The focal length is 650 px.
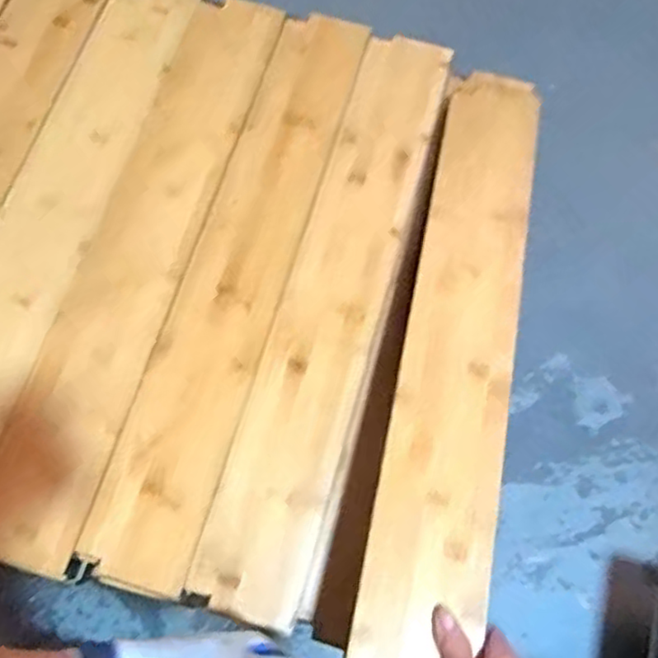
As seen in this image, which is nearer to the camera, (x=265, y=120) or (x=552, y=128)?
(x=265, y=120)

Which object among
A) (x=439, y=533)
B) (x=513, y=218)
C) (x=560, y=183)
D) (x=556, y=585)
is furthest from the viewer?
(x=560, y=183)

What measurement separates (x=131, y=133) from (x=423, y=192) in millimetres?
369

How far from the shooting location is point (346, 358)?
2.403 feet

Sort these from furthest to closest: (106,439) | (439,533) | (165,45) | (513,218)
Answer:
(165,45), (513,218), (106,439), (439,533)

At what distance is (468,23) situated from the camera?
2.082m

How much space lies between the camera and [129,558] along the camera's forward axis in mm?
656

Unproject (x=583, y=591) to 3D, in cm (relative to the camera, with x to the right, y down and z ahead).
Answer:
(52.3, 54.0, 134.3)

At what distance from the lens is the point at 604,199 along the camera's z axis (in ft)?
5.738

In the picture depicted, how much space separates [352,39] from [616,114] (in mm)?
1224

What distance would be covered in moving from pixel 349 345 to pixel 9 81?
1.830ft

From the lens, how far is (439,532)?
1.988ft

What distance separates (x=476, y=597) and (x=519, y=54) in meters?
1.817

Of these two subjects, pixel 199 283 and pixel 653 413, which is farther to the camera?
pixel 653 413

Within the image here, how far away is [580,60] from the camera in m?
1.891

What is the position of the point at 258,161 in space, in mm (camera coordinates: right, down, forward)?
(-87, -208, 810)

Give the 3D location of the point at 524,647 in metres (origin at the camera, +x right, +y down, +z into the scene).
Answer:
(0.386, 0.631, 1.295)

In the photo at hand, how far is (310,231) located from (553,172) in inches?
50.15

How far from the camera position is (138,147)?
80.0 cm

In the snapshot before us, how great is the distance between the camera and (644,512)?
1418mm

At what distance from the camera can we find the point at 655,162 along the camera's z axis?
68.05 inches

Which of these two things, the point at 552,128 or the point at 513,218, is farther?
the point at 552,128

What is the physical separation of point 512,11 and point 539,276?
91.5 centimetres
